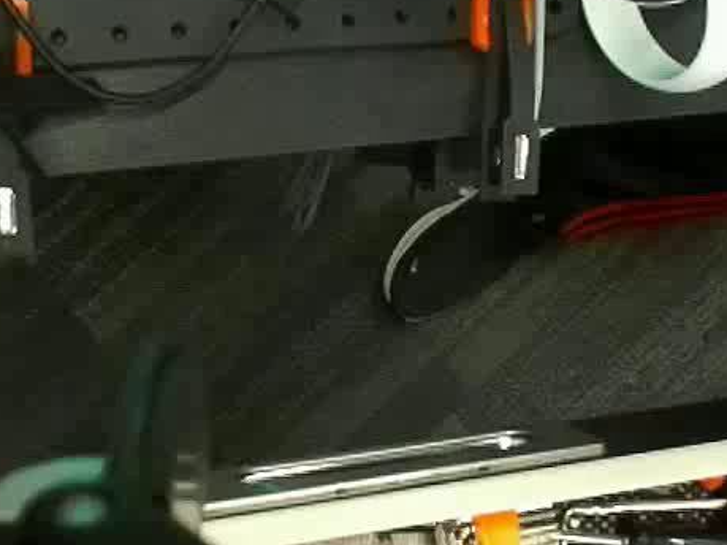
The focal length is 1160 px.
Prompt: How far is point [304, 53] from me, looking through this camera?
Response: 22.6 in

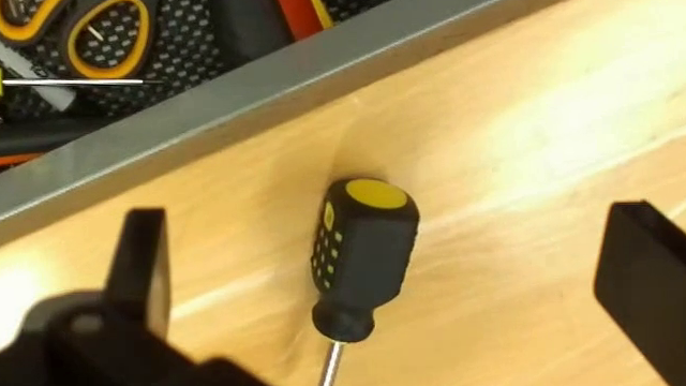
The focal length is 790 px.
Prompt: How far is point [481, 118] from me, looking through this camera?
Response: 15.0 in

